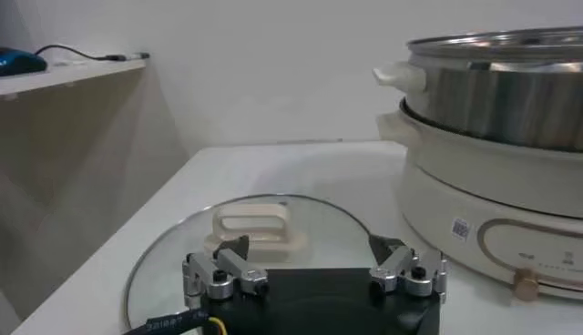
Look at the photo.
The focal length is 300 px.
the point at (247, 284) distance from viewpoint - 152 mm
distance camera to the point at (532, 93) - 217 mm
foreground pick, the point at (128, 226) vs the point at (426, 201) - The point at (426, 201)
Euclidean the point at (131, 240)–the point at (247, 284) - 328 mm
